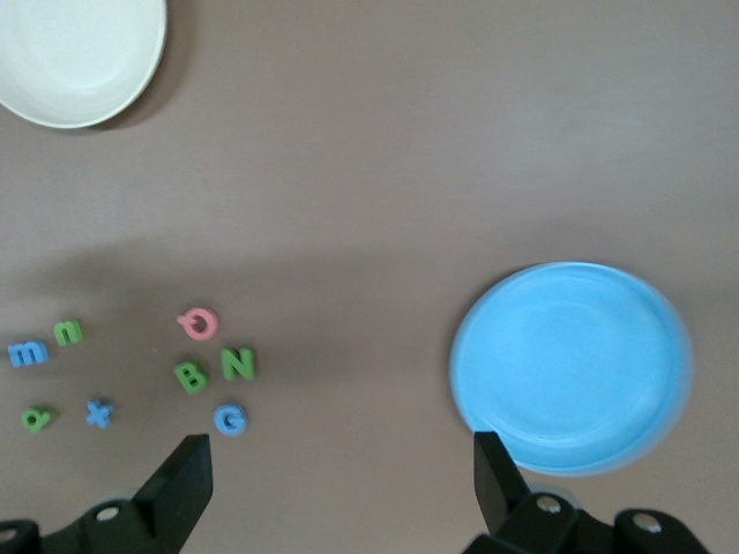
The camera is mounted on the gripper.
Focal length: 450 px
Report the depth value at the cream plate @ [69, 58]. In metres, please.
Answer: 0.408 meters
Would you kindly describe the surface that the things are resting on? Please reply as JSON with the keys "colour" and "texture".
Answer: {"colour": "greyish brown", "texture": "smooth"}
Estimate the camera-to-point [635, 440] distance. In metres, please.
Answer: 0.400 meters
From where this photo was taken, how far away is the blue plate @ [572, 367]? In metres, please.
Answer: 0.412 meters
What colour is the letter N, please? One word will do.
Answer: Green
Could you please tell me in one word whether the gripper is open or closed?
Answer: Open
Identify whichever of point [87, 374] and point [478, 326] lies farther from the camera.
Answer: point [87, 374]
